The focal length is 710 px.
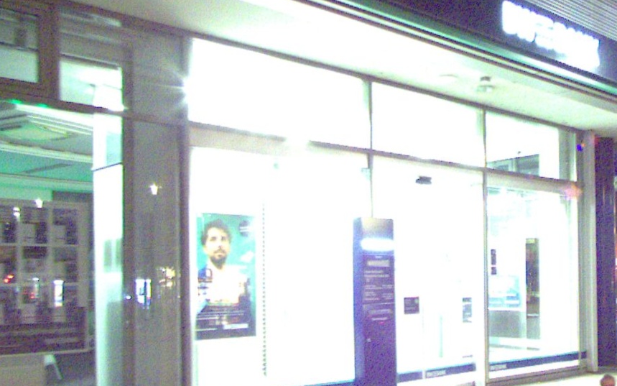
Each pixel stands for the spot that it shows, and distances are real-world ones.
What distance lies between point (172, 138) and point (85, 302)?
1.55 meters

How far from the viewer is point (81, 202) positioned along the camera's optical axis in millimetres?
6151

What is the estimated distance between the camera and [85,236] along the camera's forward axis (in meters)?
6.17

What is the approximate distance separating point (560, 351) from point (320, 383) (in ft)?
11.3

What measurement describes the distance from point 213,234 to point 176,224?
23.4 inches

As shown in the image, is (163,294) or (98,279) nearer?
(163,294)

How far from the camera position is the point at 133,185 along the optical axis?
6677 mm

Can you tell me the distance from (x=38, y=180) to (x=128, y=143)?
25.6ft

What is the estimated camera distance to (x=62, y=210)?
6.04 metres

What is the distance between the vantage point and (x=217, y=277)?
22.5ft

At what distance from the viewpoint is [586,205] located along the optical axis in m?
10.4

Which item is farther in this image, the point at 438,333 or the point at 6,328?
the point at 438,333

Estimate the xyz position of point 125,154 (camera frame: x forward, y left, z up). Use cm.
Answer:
(660, 164, 32)

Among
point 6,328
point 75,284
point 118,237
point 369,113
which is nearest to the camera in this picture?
point 6,328

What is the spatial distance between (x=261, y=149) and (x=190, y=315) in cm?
164

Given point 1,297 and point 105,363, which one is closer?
point 1,297

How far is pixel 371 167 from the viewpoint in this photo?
7.66m

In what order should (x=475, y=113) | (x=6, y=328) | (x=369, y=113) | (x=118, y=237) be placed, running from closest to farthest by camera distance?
(x=6, y=328)
(x=118, y=237)
(x=369, y=113)
(x=475, y=113)

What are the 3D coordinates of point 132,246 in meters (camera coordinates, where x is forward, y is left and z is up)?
(6.58, 1.59, -0.47)

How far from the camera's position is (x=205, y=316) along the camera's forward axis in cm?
673

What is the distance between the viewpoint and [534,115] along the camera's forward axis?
967 cm

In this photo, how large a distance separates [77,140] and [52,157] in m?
1.02

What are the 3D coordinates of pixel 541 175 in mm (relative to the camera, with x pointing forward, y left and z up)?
(9703, -3208, 231)
